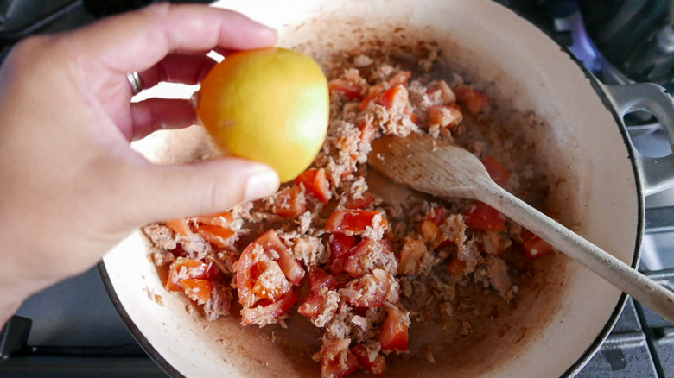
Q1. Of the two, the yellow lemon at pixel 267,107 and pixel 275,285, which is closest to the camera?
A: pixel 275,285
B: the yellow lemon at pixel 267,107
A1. B

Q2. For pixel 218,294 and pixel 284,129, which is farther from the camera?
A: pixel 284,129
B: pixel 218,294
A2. B

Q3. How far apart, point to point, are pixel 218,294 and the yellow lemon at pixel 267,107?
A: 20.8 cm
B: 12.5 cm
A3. B

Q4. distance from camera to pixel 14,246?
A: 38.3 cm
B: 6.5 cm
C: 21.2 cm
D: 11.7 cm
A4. C

